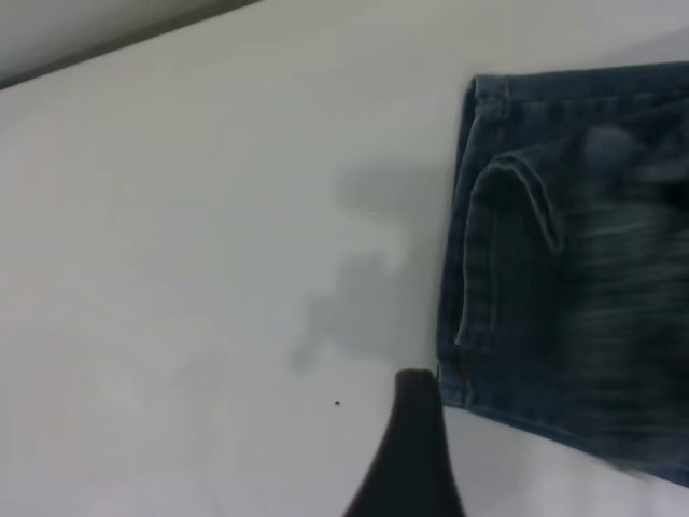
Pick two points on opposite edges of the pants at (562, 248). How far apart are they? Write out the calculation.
Real size ≈ 20.1 cm
Edge pixels: (562, 72), (562, 443)
Size in pixels = 443 − 72 = 371 px
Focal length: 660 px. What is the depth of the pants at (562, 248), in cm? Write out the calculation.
Distance = focal length × real size ÷ size in pixels = 660 × 20.1 ÷ 371 = 35.8 cm
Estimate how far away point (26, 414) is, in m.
0.39
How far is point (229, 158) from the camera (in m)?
0.39
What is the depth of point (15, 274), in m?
0.40
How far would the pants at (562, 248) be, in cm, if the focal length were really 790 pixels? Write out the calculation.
Distance = focal length × real size ÷ size in pixels = 790 × 20.1 ÷ 371 = 42.8 cm
